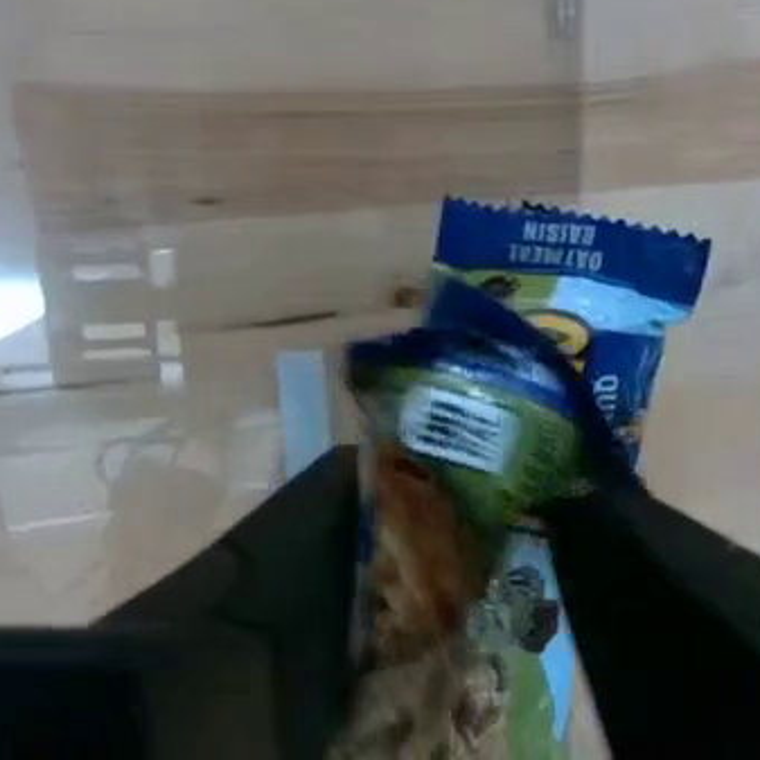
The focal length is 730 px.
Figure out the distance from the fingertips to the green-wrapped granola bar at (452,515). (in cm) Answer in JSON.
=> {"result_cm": 2.5}
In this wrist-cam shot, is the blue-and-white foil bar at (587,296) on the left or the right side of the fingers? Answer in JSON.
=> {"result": "right"}
